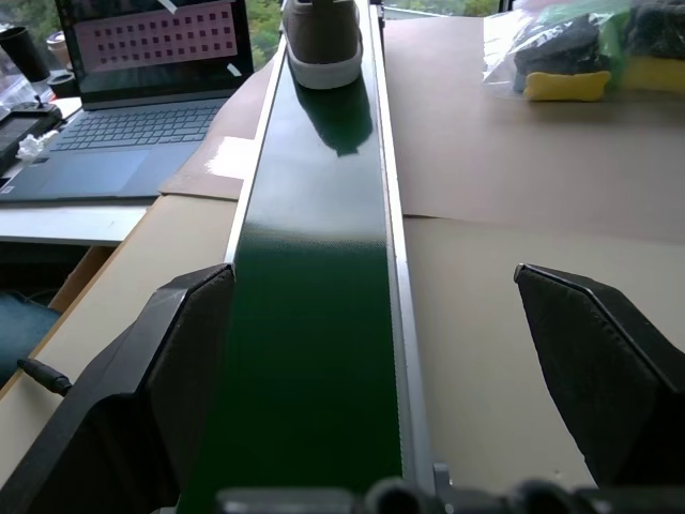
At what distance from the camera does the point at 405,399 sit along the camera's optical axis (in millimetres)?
156

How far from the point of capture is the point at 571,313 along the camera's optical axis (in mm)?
82

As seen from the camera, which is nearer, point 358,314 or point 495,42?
point 358,314

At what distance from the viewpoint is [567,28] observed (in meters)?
0.371

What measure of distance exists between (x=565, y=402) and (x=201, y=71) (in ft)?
2.397

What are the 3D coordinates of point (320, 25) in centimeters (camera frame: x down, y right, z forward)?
(-17.0, -1.5, 30.5)

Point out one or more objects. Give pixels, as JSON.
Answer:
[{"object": "green conveyor belt", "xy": [309, 267]}]

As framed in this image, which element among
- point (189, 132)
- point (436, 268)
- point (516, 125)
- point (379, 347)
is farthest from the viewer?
point (189, 132)

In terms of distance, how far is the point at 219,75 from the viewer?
0.677m

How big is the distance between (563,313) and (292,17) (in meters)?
0.306

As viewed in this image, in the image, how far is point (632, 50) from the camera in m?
0.365

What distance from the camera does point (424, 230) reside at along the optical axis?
274 mm

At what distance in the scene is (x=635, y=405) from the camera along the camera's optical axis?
64 millimetres

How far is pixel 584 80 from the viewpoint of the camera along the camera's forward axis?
1.223 feet

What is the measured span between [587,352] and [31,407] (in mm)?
248

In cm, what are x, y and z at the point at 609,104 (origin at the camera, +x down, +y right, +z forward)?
(-14.0, 24.2, 37.7)

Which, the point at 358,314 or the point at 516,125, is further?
the point at 516,125

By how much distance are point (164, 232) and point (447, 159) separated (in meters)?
0.220
